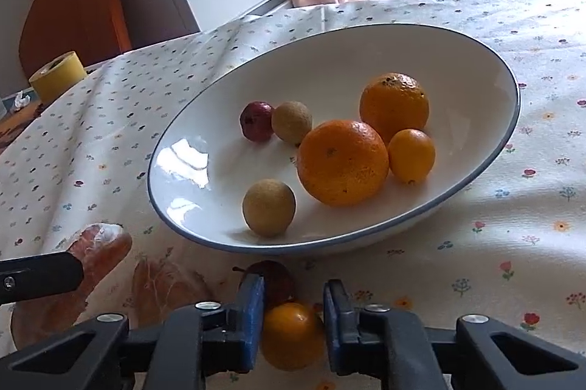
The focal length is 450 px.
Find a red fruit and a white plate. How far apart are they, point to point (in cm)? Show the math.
Red fruit: at (255, 118), depth ≈ 28.9 cm
White plate: at (204, 164), depth ≈ 28.1 cm
Difference in the image plane ≈ 4.3 cm
Depth difference = 28.9 - 28.1 = 0.8 cm
Straight-line distance = √(difference in the image plane² + depth difference²) = √(4.3² + 0.8²) = 4.4 cm
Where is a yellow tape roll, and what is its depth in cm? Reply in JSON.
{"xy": [65, 71], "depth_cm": 56.4}
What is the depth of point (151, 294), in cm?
19.8
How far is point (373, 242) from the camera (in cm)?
19.0
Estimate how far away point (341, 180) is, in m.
0.208
